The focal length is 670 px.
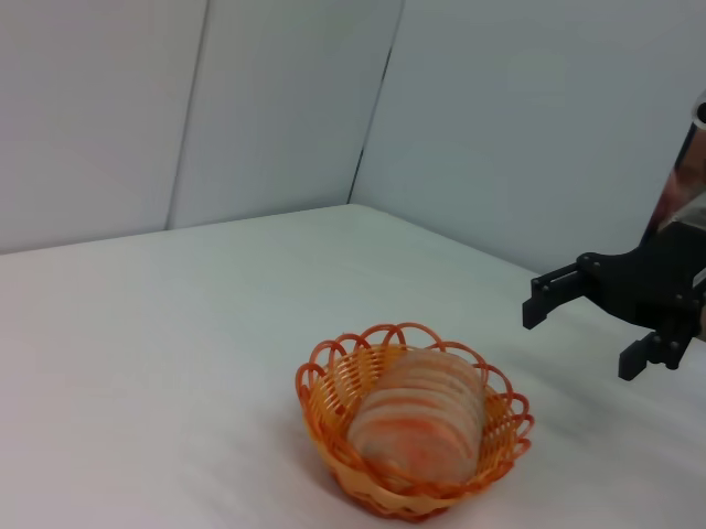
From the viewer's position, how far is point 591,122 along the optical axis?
817mm

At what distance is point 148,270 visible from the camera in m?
0.53

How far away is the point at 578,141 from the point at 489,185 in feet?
0.40

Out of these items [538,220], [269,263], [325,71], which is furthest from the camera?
[538,220]

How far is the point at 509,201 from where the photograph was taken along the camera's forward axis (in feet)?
2.88

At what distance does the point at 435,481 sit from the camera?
0.33 m

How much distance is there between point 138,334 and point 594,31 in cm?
64.3

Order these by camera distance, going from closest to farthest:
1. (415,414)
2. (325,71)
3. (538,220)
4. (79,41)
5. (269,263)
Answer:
(415,414)
(79,41)
(269,263)
(325,71)
(538,220)

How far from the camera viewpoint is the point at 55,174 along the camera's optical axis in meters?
0.50

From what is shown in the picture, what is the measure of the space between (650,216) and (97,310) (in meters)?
0.65

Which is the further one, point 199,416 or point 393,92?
point 393,92

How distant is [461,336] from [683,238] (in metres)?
0.20

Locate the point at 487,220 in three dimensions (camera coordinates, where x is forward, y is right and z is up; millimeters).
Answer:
(893, 188, 63)

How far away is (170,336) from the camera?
444 mm

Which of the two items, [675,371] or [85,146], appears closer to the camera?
[85,146]

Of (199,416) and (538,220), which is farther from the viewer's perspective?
(538,220)

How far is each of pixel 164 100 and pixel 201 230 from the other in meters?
0.14

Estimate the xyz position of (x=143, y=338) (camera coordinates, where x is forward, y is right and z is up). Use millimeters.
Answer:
(431, -129, -45)

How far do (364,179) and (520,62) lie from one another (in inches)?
10.10

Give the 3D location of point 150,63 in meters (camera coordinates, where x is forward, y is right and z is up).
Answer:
(0.534, -0.154, 0.162)

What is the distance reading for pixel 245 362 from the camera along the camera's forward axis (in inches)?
17.29

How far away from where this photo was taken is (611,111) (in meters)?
0.81

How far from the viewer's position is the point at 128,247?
1.863 ft
